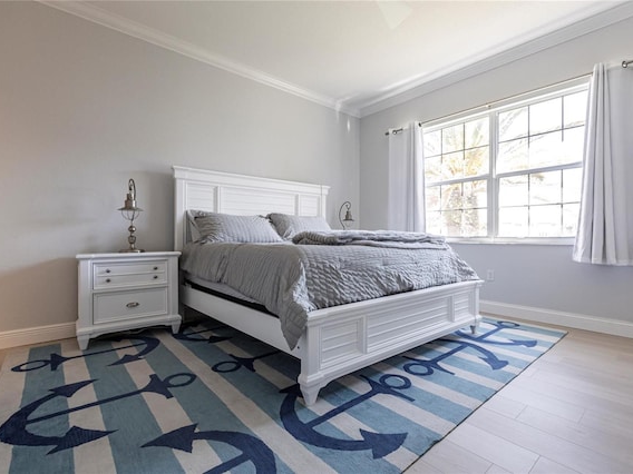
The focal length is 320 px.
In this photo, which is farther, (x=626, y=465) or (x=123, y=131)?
(x=123, y=131)

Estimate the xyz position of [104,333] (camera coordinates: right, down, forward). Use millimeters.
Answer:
(-1486, 677, 2268)

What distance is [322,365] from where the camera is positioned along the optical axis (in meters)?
1.46

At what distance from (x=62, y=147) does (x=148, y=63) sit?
1045 millimetres

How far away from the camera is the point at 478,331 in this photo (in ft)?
8.26

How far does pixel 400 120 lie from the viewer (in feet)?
13.4

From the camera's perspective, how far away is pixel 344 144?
14.7 ft

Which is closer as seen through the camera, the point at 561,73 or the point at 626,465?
the point at 626,465

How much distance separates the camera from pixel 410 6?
247cm

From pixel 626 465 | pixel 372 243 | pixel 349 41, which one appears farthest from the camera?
pixel 349 41

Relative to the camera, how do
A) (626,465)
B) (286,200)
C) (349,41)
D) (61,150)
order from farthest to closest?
(286,200) > (349,41) > (61,150) > (626,465)

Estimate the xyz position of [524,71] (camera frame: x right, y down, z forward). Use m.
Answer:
(2.01, -1.60, 3.00)

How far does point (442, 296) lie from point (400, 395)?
83cm

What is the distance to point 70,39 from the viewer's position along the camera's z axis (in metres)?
2.53

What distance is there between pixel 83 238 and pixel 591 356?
148 inches

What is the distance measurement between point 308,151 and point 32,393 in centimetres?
335

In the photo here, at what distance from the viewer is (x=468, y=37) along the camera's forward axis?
9.40 feet

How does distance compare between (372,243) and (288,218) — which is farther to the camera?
(288,218)

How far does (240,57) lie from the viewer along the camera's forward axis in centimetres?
323

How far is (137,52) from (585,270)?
169 inches

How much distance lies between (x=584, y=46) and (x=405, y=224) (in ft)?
7.44

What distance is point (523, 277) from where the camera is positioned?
9.76ft

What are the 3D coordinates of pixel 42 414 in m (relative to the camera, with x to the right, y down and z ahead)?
(-1.18, 0.77, 1.40)
